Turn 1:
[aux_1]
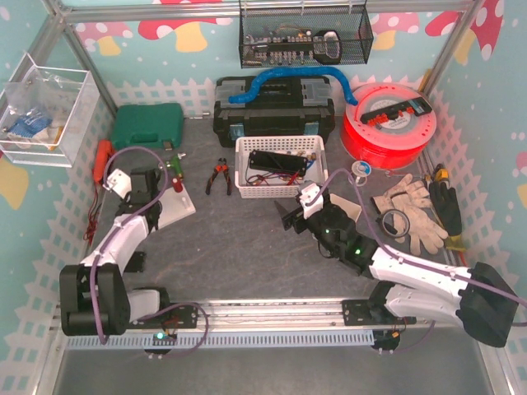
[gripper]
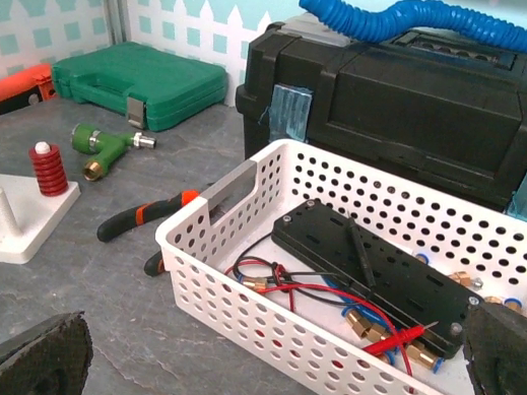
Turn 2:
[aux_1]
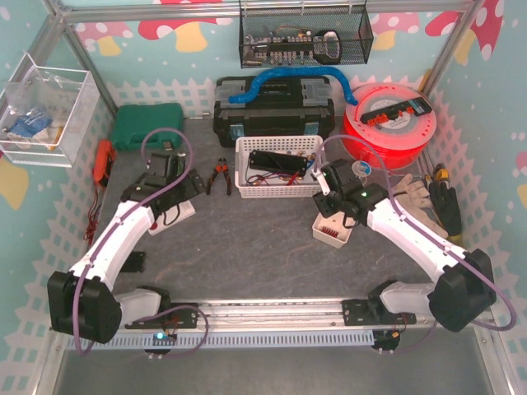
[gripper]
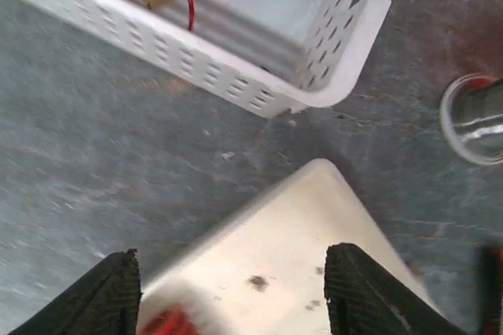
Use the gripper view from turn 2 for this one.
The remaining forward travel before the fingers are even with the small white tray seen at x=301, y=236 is 0.080 m.
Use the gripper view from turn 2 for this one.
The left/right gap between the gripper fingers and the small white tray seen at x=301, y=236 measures 0.039 m right.
